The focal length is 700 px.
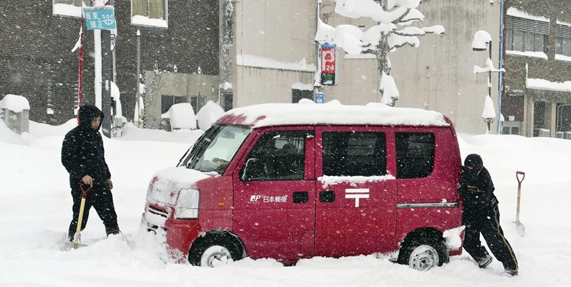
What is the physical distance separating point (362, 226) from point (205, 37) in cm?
2598

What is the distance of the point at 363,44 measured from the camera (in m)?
26.7

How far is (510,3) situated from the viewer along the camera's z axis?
3675 cm

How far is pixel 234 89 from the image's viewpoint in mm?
32312

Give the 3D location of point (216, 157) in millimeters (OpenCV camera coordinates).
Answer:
(-765, 153, 7793)

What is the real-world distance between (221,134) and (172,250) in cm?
152

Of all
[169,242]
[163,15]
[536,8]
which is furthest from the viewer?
[536,8]

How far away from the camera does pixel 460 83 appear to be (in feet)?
113

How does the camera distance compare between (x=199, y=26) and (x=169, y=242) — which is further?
(x=199, y=26)

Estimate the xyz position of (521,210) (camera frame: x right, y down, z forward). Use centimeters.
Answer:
(444, 125, 1323)

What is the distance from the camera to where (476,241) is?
8.29m

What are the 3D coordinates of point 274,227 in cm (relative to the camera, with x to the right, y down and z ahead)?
(-11, 89, 745)

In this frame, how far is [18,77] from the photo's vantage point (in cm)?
2612

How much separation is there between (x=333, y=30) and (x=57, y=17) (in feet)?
35.4

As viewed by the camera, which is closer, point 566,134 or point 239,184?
point 239,184

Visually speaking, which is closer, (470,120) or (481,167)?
(481,167)

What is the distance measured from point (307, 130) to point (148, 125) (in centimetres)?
2349

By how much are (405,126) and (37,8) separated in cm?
2209

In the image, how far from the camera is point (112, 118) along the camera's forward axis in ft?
84.3

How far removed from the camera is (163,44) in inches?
1222

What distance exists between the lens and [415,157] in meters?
8.07

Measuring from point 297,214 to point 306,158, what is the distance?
2.03 feet

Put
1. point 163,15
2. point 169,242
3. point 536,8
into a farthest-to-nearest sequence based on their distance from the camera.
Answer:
point 536,8, point 163,15, point 169,242
